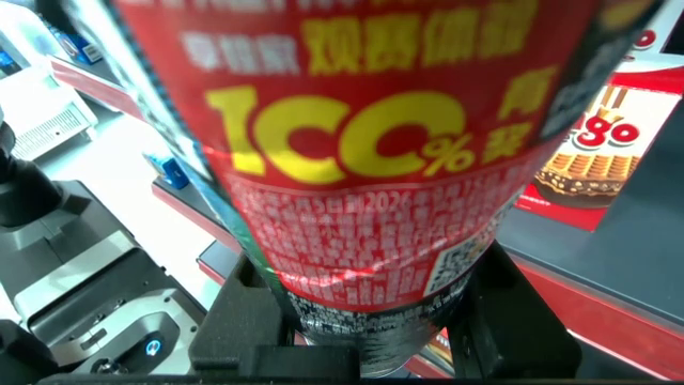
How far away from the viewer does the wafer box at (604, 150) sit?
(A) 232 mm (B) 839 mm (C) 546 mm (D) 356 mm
A

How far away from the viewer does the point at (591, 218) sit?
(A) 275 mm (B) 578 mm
A

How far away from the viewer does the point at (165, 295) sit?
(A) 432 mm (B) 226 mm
A

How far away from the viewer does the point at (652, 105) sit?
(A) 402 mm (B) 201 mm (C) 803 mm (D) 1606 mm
B

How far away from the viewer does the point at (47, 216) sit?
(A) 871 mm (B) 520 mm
B

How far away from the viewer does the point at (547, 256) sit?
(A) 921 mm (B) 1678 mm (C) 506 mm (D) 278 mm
D

